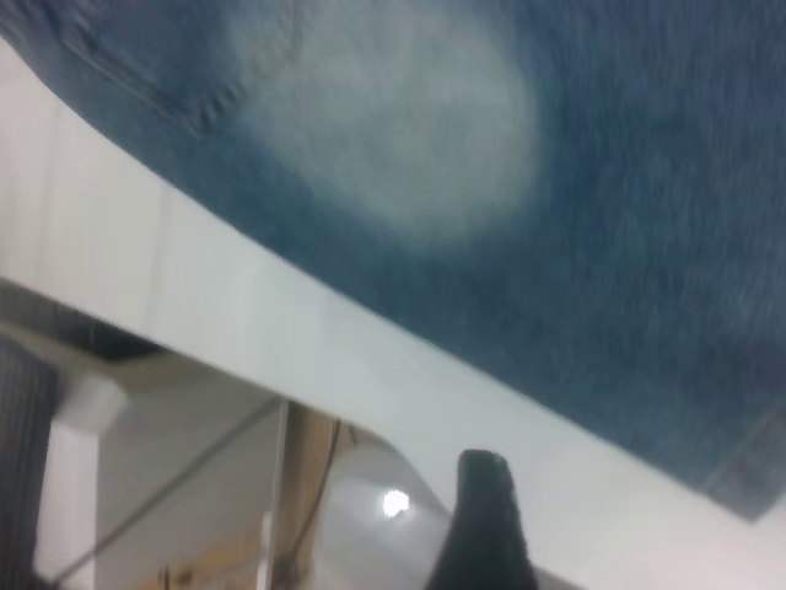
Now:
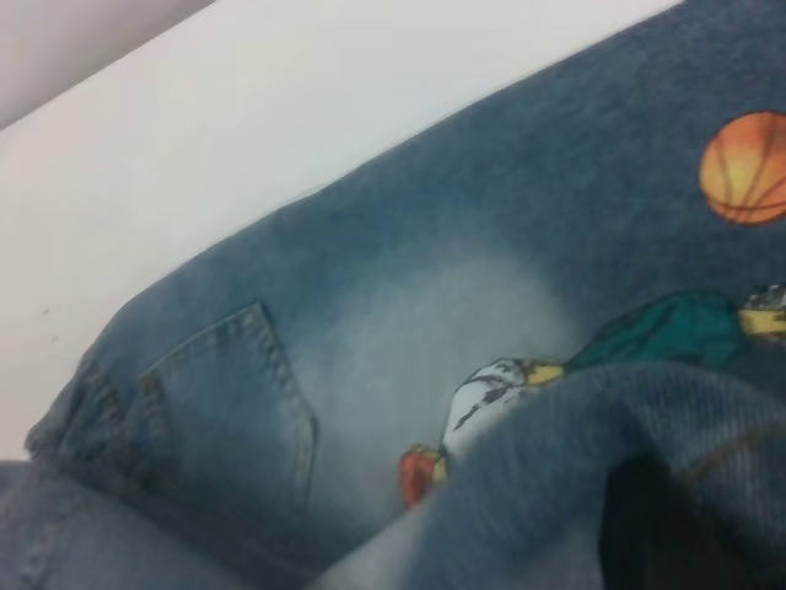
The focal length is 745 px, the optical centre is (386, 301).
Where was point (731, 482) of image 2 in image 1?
on the gripper
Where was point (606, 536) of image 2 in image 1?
on the gripper
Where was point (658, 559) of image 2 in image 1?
on the gripper
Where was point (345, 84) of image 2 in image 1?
out of view
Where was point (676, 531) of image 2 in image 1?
on the gripper
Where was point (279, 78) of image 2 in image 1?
out of view
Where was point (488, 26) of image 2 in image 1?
out of view
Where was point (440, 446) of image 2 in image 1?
out of view
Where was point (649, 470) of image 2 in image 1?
on the gripper
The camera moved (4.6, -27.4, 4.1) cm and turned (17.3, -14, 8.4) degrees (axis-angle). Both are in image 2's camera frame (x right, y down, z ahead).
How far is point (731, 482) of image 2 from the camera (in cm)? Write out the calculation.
In image 1: it moves with the camera, so can't triangulate
Depth ≈ 11.8 cm
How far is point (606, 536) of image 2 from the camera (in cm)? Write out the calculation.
In image 1: it moves with the camera, so can't triangulate
Depth ≈ 12.5 cm
